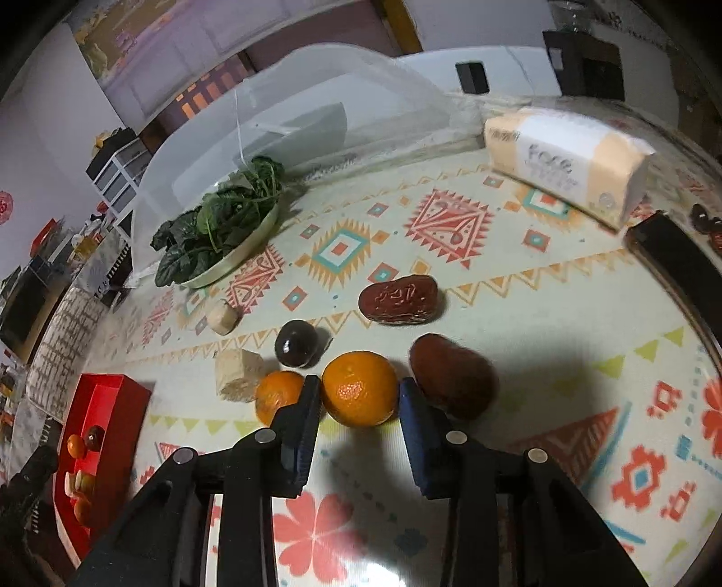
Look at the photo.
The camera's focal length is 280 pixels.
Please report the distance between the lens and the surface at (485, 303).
Approximately 5.7 in.
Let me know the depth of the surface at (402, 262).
Approximately 7.5 in.
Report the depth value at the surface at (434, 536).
Approximately 3.4 in.
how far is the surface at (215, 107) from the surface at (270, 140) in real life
Approximately 7.1 in.
